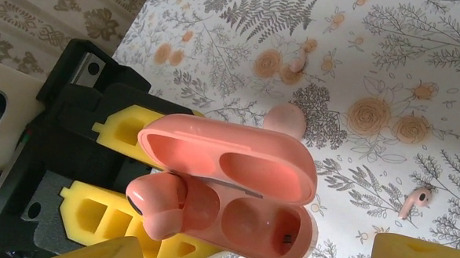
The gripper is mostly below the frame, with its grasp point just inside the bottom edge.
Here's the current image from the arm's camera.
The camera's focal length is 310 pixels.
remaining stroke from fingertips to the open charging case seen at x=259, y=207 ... 1 centimetre
